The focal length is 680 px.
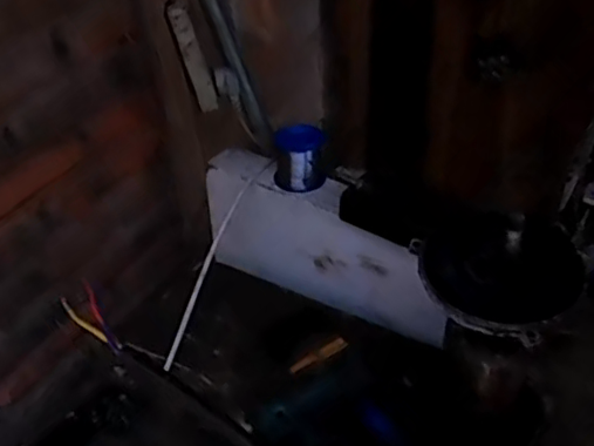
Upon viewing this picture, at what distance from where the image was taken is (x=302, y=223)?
2.838ft

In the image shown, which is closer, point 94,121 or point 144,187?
point 94,121

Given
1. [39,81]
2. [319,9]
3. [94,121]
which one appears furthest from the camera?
[319,9]

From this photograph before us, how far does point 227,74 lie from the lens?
84.5 centimetres

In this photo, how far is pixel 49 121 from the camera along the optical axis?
0.861 m

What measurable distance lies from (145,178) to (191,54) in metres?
0.307

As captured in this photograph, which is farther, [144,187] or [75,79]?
[144,187]

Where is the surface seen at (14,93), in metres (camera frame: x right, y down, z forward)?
(-0.331, -0.152, 0.799)

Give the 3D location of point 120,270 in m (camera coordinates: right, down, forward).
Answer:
(-0.278, 0.075, 1.071)

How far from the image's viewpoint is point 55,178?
897 mm

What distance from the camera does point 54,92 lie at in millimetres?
855

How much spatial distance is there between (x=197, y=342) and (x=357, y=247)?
0.224 m

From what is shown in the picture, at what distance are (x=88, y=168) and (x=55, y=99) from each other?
121 mm

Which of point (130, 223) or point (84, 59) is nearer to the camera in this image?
point (84, 59)

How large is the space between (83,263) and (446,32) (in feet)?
2.123

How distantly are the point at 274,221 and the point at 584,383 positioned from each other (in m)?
1.061

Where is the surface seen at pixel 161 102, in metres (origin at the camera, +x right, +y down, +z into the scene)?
(-0.205, -0.181, 1.031)

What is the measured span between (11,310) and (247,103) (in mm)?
413

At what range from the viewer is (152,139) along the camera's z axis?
1.043m

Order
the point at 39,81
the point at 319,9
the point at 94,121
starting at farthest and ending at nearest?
the point at 319,9, the point at 94,121, the point at 39,81

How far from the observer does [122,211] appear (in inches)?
40.58

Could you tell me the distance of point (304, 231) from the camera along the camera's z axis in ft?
2.858

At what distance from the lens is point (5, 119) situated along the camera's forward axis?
2.625ft
